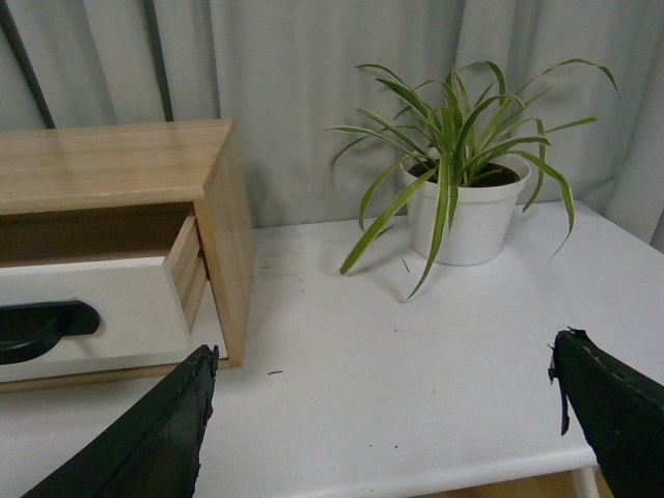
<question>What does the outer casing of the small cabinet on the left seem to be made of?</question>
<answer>It seems to be made of light-coloured wood.</answer>
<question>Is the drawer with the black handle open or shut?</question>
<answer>The drawer is partly open.</answer>
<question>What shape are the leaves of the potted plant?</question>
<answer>Long, narrow and arching</answer>
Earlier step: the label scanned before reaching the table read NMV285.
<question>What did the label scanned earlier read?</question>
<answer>The label scanned earlier read NMV285.</answer>
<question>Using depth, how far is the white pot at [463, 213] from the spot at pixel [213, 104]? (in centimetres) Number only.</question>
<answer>38.8</answer>
